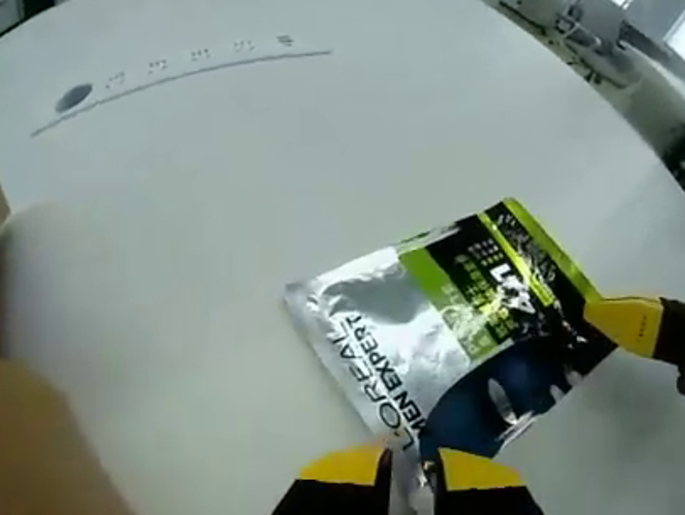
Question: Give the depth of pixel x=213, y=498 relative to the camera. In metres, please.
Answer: approx. 0.115 m

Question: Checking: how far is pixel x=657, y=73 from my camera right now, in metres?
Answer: approx. 1.009 m

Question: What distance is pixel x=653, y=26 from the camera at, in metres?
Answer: approx. 1.869 m

